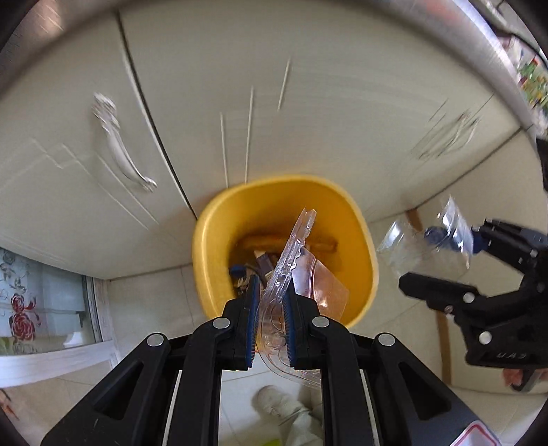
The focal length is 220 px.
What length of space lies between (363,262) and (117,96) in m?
0.319

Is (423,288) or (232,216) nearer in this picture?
(423,288)

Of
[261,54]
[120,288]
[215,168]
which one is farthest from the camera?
[120,288]

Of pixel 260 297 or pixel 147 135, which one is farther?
pixel 147 135

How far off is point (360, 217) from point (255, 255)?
20.9 centimetres

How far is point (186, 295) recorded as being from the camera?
643 millimetres

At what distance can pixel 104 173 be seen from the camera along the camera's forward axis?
0.521ft

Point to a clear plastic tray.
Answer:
(290, 256)

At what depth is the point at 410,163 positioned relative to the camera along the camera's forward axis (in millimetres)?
327

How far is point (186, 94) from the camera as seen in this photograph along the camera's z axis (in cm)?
12.3

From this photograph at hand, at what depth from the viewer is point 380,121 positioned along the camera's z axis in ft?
0.659

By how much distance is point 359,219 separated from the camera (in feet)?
0.882

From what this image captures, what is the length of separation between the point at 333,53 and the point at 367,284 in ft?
0.843

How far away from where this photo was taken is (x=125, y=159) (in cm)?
13.7

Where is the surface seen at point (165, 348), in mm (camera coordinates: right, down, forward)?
(-39, 45, 60)

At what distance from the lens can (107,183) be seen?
173mm

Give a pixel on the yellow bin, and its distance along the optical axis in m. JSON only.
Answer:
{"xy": [209, 242], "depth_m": 0.267}

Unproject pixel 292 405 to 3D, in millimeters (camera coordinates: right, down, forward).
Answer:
(62, 590, 510)

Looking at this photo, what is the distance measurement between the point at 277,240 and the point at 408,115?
0.287m
